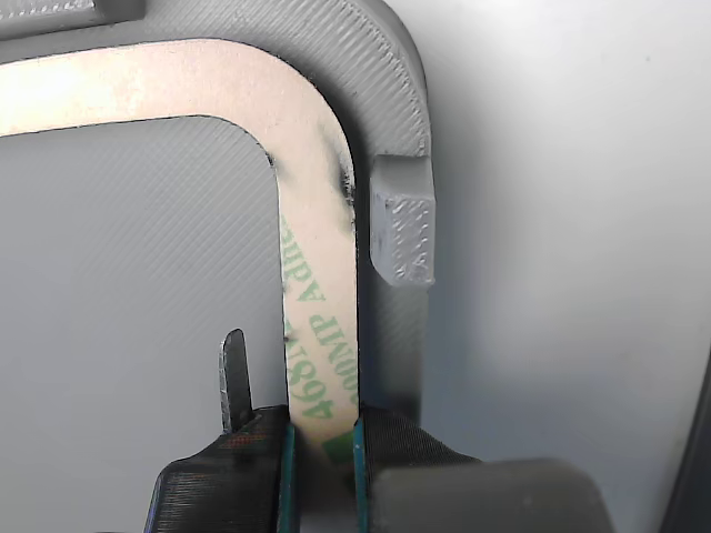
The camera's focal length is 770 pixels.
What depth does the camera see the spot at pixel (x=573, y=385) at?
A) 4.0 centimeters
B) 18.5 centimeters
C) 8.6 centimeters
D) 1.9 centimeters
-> B
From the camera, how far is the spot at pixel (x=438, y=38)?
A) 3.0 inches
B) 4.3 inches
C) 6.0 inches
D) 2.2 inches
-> C
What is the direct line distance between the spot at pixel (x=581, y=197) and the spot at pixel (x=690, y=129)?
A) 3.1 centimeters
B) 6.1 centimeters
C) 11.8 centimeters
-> A
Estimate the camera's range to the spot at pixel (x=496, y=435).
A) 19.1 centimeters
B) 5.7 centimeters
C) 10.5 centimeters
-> A
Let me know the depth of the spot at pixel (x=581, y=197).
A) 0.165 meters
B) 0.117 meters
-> A
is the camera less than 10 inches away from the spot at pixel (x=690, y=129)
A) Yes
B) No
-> A
